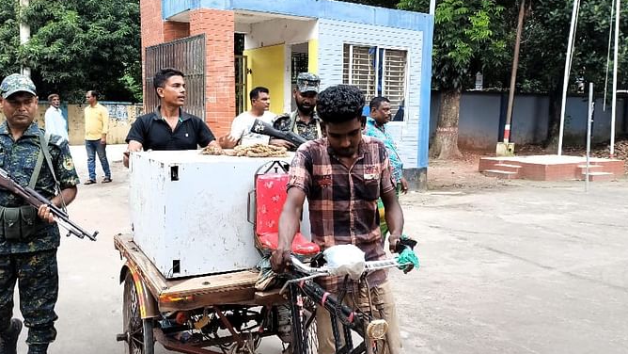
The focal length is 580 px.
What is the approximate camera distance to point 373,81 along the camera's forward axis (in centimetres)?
1103

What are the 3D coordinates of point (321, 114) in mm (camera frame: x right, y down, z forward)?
(32, -252, 2345)

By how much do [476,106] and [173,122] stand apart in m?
17.4

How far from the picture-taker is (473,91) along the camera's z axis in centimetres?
2007

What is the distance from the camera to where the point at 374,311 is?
2.58 metres

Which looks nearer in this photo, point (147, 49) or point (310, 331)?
point (310, 331)

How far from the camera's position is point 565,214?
9172 mm

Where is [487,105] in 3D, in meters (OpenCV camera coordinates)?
(5.99, -2.45, 20.32)

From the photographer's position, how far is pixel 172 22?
9938 mm

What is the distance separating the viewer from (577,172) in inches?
540

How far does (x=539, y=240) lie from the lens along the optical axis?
7352mm

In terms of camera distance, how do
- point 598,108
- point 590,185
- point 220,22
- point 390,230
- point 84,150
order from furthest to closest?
point 598,108, point 84,150, point 590,185, point 220,22, point 390,230

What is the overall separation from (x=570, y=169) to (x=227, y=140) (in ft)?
39.3

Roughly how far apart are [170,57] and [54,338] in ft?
23.2

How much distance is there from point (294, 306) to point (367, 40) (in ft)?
28.8

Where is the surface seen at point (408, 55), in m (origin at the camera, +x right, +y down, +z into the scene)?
(1.83, -2.37, 11.37)

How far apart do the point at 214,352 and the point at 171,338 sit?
245 millimetres

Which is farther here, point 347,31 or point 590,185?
point 590,185

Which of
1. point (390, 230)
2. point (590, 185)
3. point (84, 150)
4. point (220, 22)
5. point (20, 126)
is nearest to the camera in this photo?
point (390, 230)

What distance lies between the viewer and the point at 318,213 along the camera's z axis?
2.57 meters

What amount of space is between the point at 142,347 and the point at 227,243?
97cm

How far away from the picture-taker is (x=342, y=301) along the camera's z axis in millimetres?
2415

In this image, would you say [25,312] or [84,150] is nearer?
[25,312]
